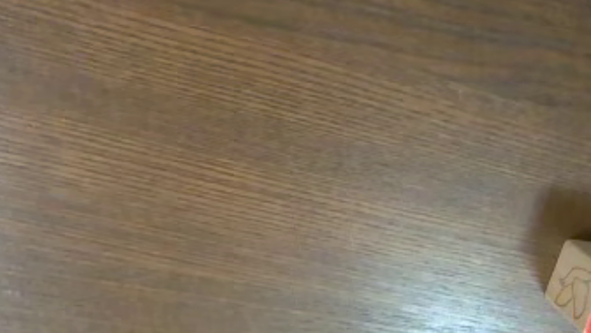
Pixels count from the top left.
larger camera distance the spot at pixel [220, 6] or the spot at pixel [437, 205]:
the spot at pixel [437, 205]
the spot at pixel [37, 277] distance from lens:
22.6 cm
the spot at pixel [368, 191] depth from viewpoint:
23.1 cm
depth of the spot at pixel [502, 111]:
22.8 cm
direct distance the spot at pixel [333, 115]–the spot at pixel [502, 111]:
6.8 cm
